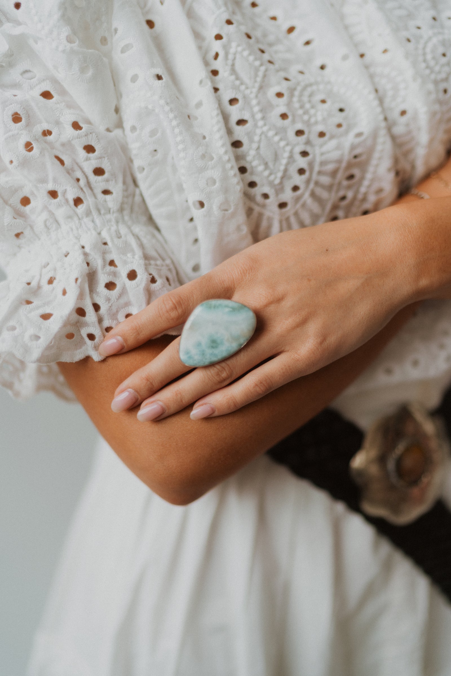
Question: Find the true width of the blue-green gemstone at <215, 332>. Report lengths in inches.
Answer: roughly 1.1 in

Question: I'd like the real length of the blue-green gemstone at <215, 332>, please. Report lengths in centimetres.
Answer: roughly 4.0 cm

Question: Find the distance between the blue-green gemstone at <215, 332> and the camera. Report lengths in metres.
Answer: roughly 0.266 m

